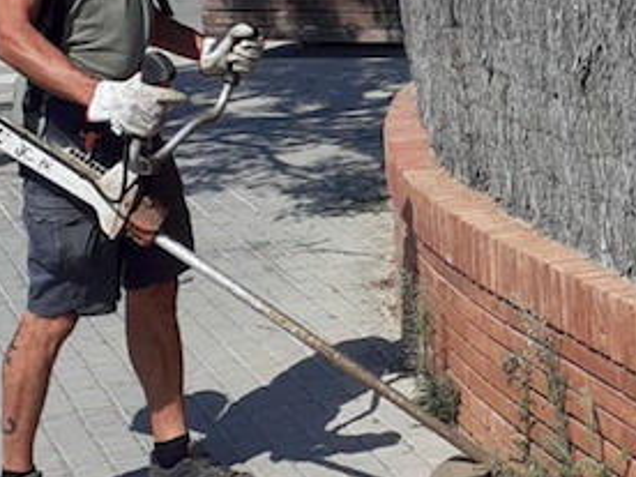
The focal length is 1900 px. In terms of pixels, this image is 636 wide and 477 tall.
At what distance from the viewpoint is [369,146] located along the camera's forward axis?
35.8 ft

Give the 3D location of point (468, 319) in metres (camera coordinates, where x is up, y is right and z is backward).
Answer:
(-0.23, 0.43, -5.44)

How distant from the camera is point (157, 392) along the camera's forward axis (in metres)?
5.44

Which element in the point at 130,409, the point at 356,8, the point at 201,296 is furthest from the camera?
the point at 356,8

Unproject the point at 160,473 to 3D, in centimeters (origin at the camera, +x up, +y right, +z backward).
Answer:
(-67, -44, -547)

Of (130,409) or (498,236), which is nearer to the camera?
(498,236)

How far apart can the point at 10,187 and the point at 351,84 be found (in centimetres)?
389

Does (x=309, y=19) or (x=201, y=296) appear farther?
(x=309, y=19)

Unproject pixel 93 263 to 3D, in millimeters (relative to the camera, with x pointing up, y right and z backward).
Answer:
(-66, -594, -5112)

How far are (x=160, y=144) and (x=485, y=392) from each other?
1155 mm

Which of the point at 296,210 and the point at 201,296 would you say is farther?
the point at 296,210

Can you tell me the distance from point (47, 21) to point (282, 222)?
4.05 meters

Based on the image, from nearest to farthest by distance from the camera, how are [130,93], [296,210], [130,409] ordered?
[130,93], [130,409], [296,210]

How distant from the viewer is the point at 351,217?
9.05m

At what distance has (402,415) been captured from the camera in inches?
241

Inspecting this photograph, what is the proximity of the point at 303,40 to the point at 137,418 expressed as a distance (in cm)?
904

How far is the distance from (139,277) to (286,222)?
3.70 meters

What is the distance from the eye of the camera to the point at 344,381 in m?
6.50

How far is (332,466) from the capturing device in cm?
571

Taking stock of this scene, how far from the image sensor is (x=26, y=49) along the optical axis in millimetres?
4893

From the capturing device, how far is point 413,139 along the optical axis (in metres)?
6.62

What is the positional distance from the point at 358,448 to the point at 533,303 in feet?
3.70

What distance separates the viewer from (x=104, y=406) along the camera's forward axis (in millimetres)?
6342
